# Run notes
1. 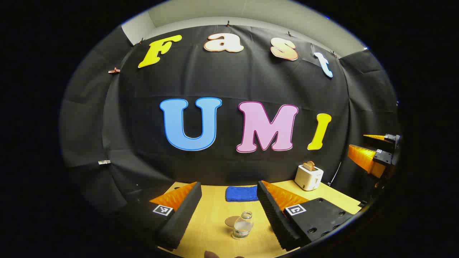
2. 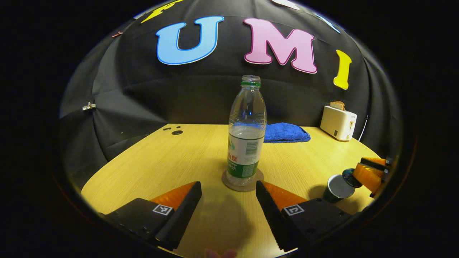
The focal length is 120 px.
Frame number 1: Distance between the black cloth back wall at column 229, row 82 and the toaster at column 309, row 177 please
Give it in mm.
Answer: That's roughly 831 millimetres.
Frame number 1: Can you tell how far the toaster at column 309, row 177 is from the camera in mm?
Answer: Maybe 560 millimetres.
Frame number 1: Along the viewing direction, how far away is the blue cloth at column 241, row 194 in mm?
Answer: Its depth is about 594 millimetres.
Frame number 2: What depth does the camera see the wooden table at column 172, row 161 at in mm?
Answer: I'd estimate 288 millimetres.
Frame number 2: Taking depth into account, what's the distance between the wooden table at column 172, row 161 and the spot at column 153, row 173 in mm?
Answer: Close to 73 millimetres.
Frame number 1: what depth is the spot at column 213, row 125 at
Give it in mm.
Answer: It's 579 millimetres away.
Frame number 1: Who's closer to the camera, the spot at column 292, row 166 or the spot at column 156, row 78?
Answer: The spot at column 156, row 78, I think.
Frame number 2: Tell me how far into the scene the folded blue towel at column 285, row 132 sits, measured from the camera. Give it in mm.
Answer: Roughly 410 millimetres from the viewpoint.
